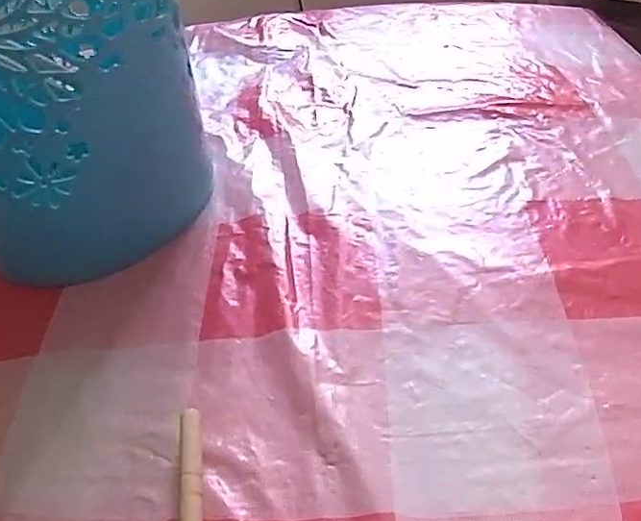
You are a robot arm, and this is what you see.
Query: Could you estimate how far the red-and-white checked plastic cloth at (x=529, y=359) is from the camera? In centimetres, please.
Result: 15.8 cm
Query: What depth would a depth sensor at the camera report for point (x=471, y=350)? In centimetres, please.
Result: 16.3 cm
Query: Does point (x=452, y=354) lie farther from the camera than point (x=261, y=259)?
Result: no
Query: How long would a straight line from the blue openwork basket at (x=0, y=81) to the red-and-white checked plastic cloth at (x=529, y=359) be? In centimetres, please.
Result: 16.7 cm
Query: How much is the distance from point (x=261, y=259) to point (x=169, y=185)? In centimetres, please.
Result: 4.3 cm
Query: Estimate the distance between the camera and the blue openwork basket at (x=0, y=81). In centimetres, please.
Result: 14.7 cm
Query: Does point (x=283, y=404) sit beyond the 30 cm mark from the camera?
Result: no
